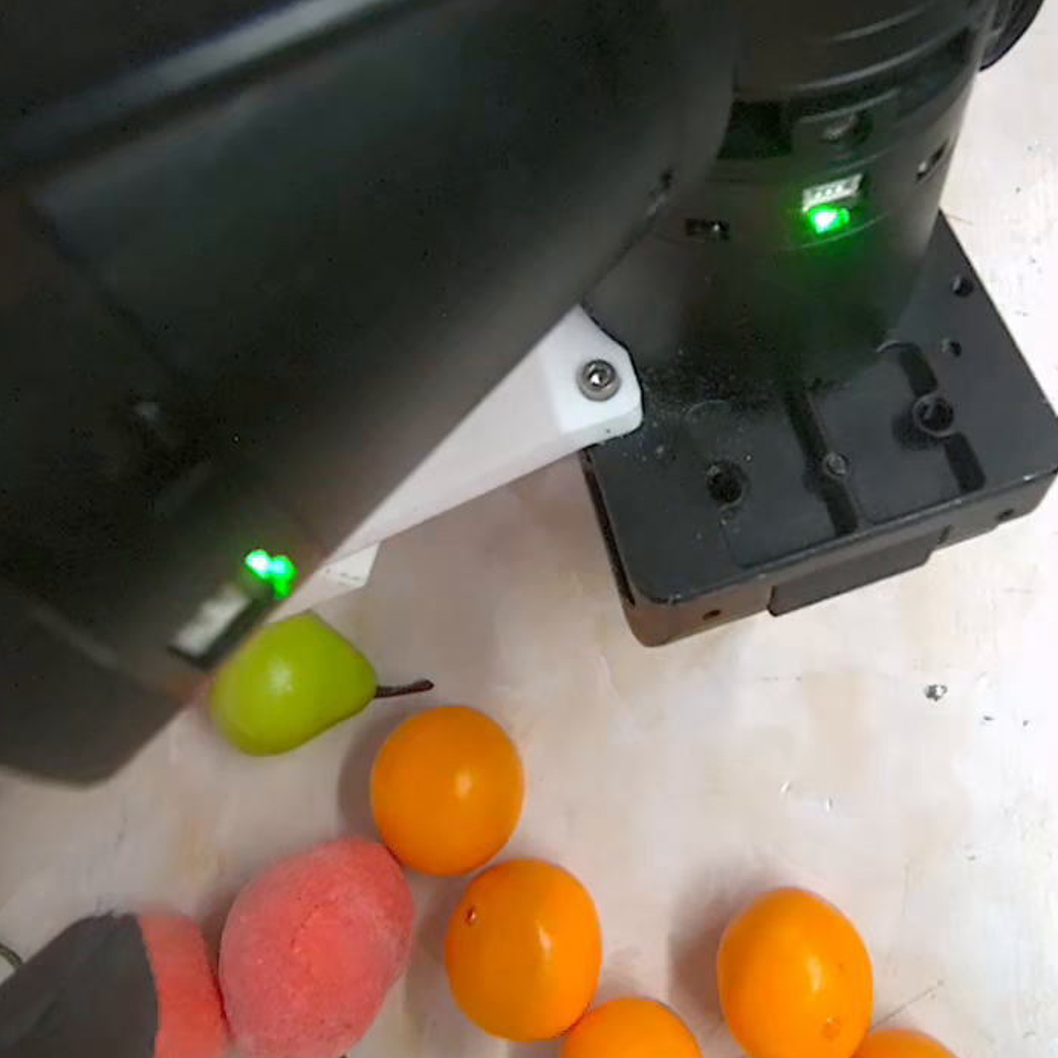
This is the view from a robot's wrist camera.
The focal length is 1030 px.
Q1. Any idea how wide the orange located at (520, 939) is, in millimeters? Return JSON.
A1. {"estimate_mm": 32}

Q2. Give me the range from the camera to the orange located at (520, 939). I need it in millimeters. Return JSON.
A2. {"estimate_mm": 208}

